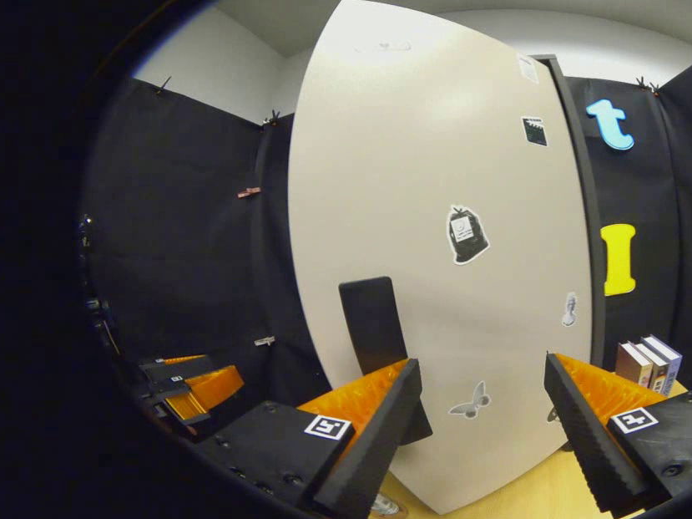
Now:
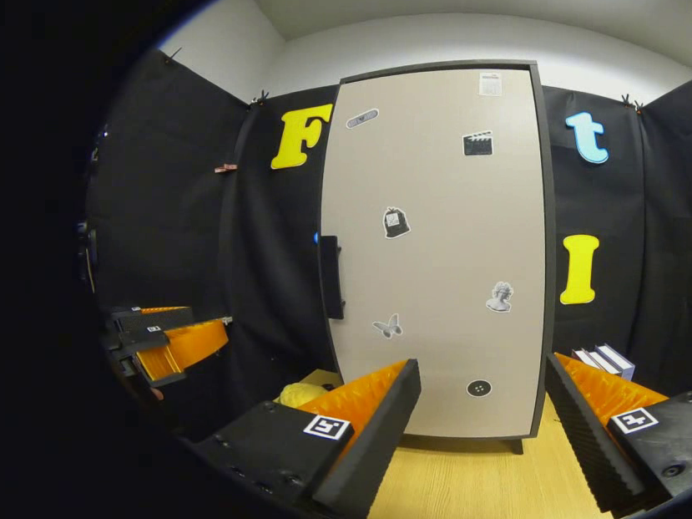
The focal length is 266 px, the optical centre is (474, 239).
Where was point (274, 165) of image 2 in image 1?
hidden
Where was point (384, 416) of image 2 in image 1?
on the gripper
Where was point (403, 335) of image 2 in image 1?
hidden
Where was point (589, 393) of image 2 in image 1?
on the gripper
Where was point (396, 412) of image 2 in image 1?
on the gripper
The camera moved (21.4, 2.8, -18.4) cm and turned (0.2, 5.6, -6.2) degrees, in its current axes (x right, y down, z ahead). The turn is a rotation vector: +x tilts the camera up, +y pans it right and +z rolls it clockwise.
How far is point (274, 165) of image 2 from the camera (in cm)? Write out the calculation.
In image 1: hidden, so can't triangulate
Depth by eye ≈ 84.2 cm
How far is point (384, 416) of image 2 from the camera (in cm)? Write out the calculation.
In image 1: it moves with the camera, so can't triangulate
Depth by eye ≈ 8.4 cm
